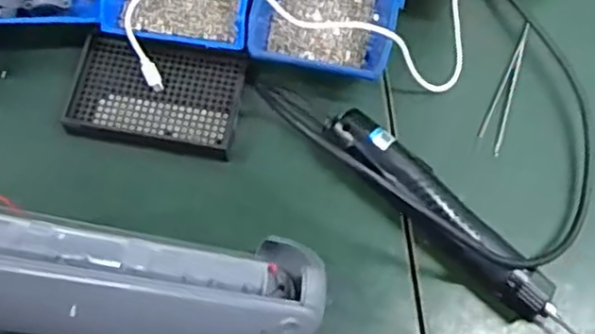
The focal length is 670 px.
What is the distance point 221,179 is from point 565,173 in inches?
10.73

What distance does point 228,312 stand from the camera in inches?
16.00

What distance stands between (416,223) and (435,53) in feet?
0.498

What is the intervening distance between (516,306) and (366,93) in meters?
0.202

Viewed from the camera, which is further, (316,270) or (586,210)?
(586,210)

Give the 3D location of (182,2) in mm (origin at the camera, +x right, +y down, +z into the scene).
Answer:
(-100, -143, 575)

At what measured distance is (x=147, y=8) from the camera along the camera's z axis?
1.860 feet

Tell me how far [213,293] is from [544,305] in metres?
0.240

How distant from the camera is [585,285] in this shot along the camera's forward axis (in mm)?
515

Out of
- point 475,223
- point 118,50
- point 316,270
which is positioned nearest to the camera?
point 316,270

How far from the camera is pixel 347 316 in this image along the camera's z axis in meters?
0.517

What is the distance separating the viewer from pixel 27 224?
0.362m

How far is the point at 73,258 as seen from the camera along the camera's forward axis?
0.369 metres

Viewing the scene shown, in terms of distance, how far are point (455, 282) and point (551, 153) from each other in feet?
0.430

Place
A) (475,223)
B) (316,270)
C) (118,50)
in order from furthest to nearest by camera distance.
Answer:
(118,50) → (475,223) → (316,270)

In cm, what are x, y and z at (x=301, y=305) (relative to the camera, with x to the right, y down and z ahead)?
(0.2, 8.7, 43.0)

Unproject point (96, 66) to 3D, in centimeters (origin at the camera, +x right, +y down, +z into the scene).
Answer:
(-16.8, -8.4, 55.2)

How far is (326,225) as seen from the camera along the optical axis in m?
0.535

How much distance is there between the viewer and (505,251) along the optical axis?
0.492 meters

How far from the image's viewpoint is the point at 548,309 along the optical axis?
48.9 centimetres

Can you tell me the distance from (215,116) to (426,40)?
19.6 cm

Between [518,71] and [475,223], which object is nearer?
[475,223]

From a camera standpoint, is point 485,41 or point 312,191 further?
point 485,41
